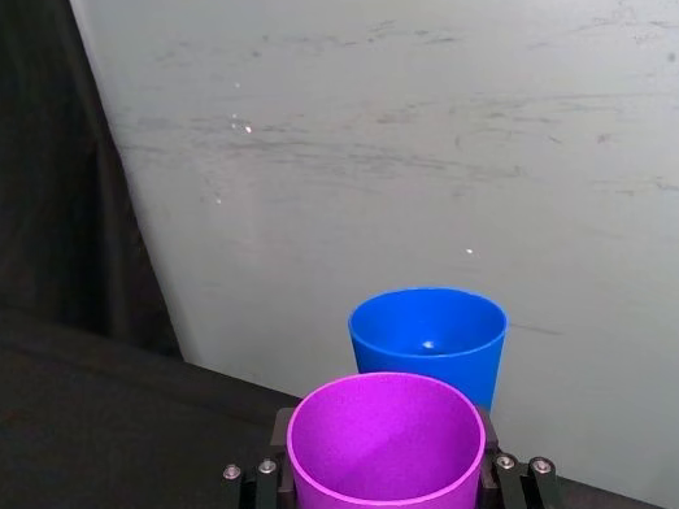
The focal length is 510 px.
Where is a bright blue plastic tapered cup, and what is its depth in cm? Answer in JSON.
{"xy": [429, 336], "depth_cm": 23.9}
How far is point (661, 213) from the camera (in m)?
0.491
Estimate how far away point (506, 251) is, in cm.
58.9
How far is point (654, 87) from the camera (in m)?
0.455
